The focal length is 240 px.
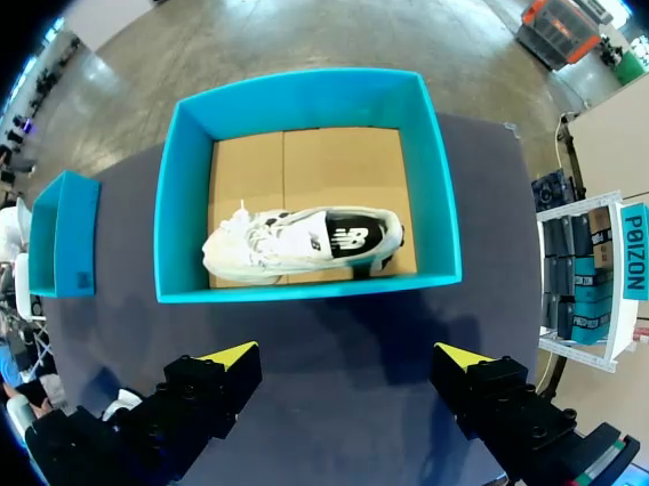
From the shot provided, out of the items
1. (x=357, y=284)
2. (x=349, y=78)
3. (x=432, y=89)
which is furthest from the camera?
(x=432, y=89)

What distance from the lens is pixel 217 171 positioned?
0.41 m

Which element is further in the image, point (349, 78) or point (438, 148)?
point (349, 78)

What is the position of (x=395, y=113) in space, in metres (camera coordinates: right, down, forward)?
(0.117, -0.226, 0.358)

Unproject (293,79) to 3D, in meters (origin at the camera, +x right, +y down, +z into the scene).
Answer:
(-0.050, -0.233, 0.283)

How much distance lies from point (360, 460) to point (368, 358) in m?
0.25

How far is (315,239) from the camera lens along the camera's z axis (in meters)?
0.27

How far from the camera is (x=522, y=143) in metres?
1.22

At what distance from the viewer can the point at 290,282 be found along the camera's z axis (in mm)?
381

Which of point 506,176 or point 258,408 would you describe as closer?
point 258,408

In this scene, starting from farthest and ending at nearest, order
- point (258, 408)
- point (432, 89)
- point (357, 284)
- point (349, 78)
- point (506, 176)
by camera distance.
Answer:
point (432, 89) → point (506, 176) → point (258, 408) → point (349, 78) → point (357, 284)

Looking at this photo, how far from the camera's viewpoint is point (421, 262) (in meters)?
0.35

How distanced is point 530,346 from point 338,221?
1.630 ft

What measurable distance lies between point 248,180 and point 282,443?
0.51 metres

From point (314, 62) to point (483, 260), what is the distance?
167.9 centimetres

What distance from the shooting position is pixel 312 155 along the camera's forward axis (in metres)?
0.40

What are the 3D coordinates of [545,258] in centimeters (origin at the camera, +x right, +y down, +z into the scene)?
(128.4, 6.3, 96.3)

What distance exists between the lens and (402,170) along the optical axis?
393mm

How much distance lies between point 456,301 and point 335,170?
12.28 inches

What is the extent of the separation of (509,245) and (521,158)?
0.748ft

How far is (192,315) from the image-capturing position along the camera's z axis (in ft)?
1.26

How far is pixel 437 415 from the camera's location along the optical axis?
341 millimetres
